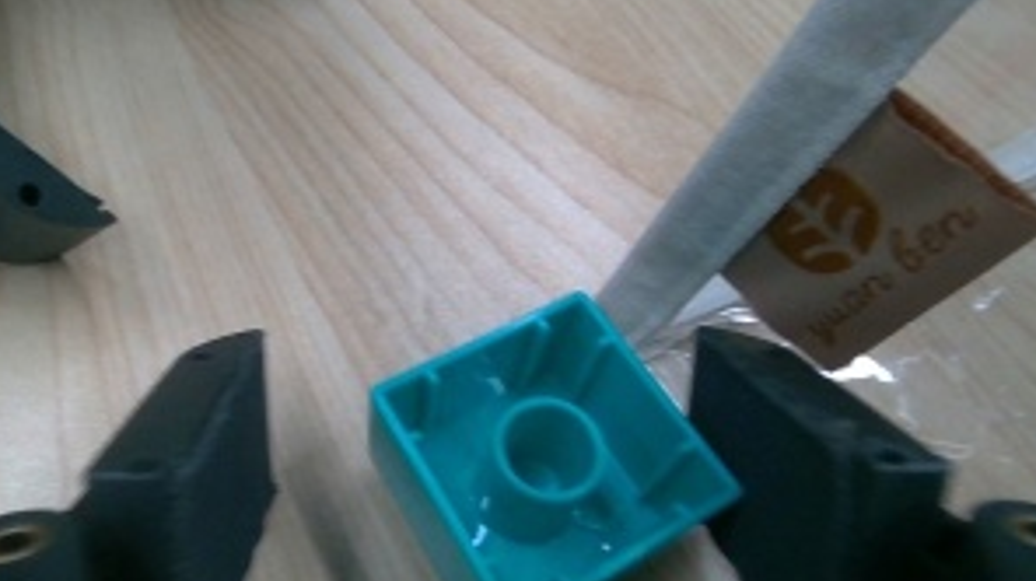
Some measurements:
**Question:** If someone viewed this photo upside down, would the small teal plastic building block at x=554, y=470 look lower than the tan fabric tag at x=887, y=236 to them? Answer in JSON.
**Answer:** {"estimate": "no"}

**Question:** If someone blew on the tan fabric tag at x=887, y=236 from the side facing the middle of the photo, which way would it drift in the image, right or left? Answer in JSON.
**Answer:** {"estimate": "right"}

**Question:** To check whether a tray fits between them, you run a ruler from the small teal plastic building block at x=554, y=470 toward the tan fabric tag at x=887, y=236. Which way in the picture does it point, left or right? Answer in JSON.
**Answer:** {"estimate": "right"}

